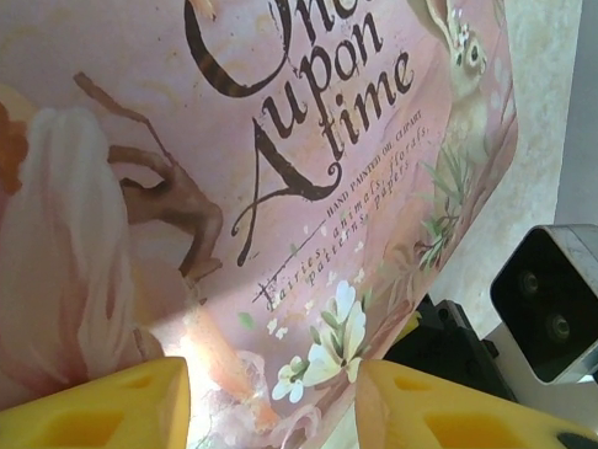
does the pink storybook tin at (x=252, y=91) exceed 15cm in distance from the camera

no

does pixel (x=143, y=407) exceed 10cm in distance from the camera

no

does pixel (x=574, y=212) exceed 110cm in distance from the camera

no

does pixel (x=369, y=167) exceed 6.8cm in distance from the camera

yes

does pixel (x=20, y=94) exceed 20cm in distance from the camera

no

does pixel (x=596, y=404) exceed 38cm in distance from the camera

no

